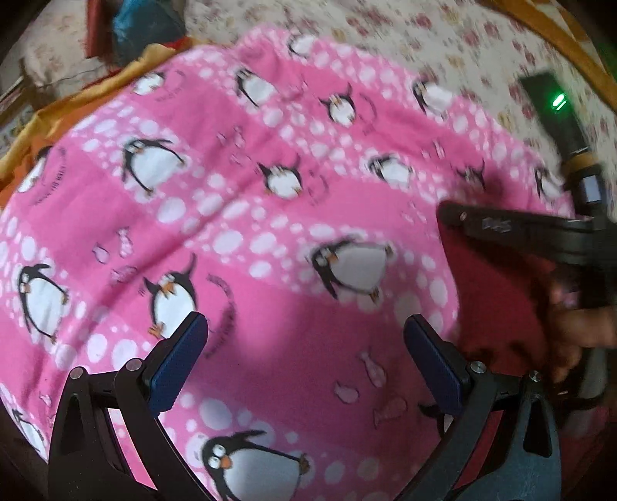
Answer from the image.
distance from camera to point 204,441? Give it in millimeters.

83 mm

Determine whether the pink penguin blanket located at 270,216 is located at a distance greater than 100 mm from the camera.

Yes

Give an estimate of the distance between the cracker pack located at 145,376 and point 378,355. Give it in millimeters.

This photo doesn't show any cracker pack.

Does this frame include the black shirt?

No

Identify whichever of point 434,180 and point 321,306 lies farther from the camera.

Point 434,180

